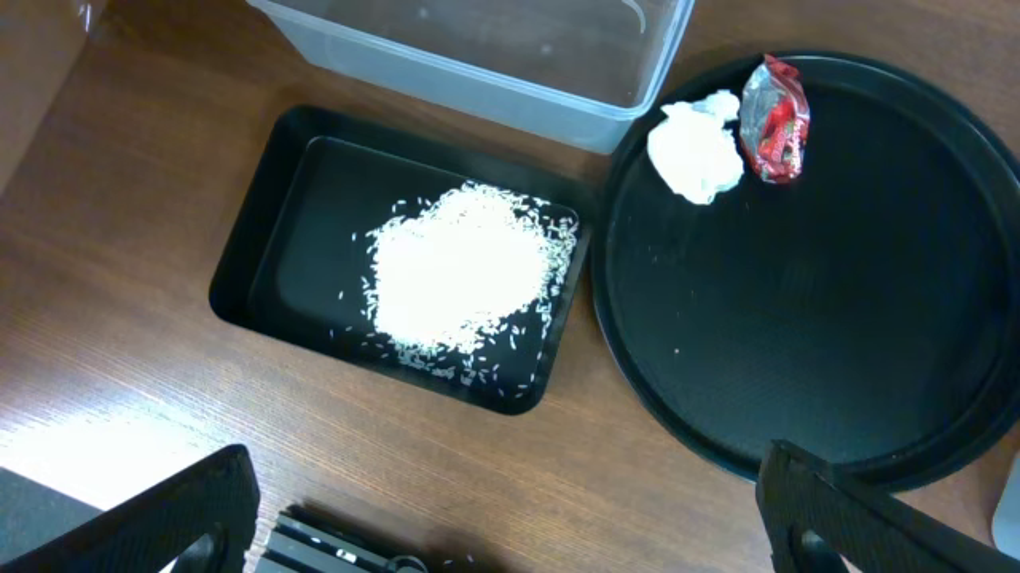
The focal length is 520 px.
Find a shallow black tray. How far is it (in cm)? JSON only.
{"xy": [345, 166], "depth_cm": 44.8}
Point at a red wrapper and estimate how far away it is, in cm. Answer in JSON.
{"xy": [773, 105], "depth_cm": 40.4}
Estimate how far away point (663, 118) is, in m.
0.429
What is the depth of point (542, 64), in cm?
46.1
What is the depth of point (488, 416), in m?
0.412
